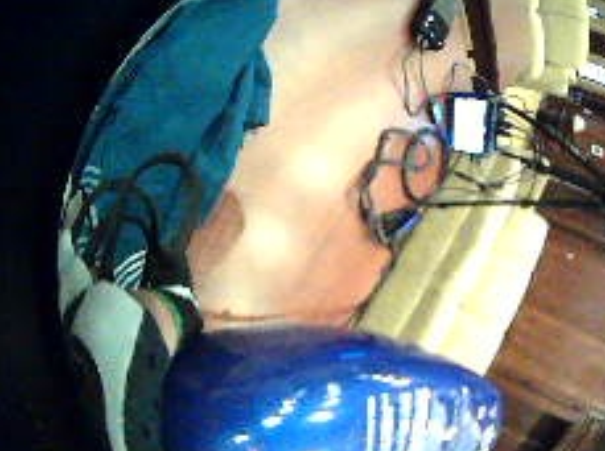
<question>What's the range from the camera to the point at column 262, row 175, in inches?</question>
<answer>About 8.5 inches.</answer>
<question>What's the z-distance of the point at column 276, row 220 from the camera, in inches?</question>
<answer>It's roughly 9.3 inches from the lens.</answer>
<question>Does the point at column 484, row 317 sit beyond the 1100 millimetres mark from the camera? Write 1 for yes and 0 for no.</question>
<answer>0</answer>
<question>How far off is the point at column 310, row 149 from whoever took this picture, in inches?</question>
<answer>It's about 8.8 inches away.</answer>
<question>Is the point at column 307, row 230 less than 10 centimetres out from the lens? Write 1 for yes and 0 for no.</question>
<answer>0</answer>
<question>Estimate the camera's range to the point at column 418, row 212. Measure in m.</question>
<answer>Close to 0.332 metres.</answer>
